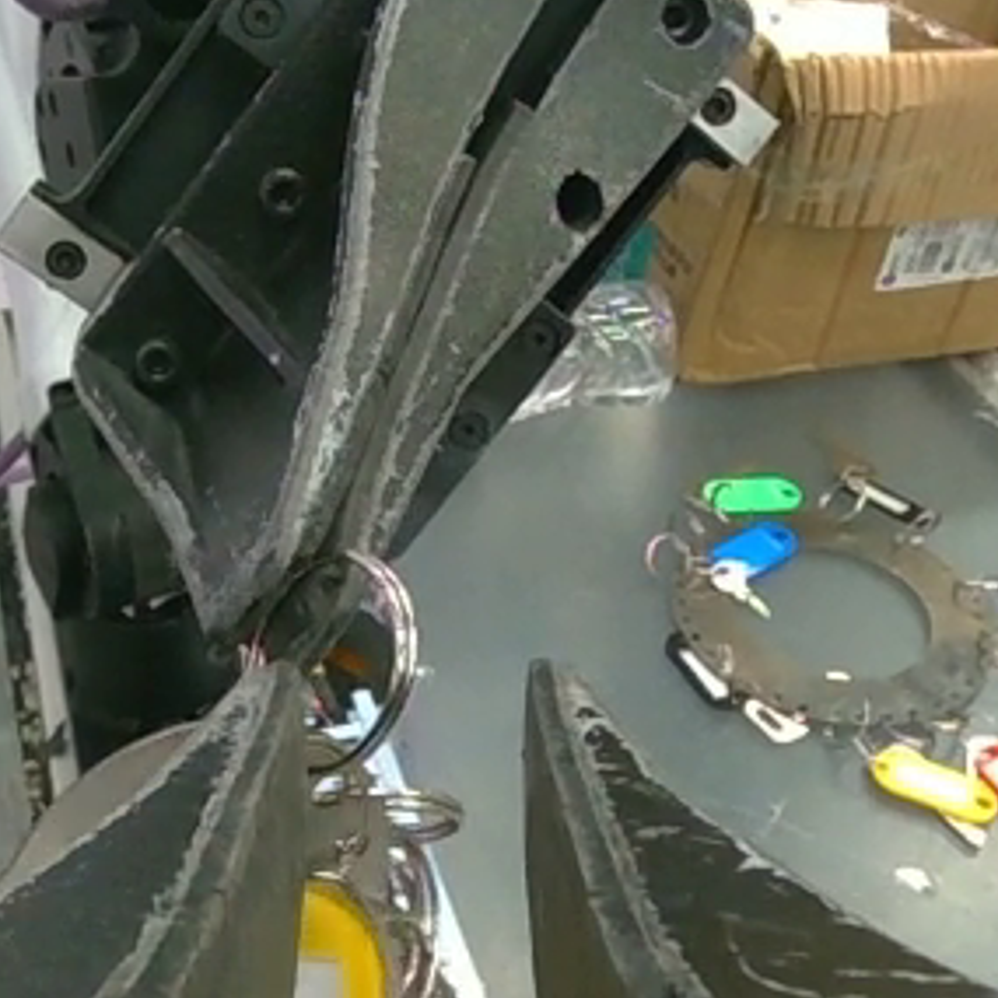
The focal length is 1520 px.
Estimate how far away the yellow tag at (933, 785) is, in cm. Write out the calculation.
True size ≈ 4.8 cm
Edge pixels: (874, 760), (996, 813)
Size in pixels = √((996 - 874)² + (813 - 760)²) = 133 px
Depth = focal length · true size / size in pixels = 1520 · 4.8 / 133 = 54.9 cm
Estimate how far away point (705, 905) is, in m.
0.09
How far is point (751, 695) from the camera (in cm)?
61.5
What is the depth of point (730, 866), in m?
0.09
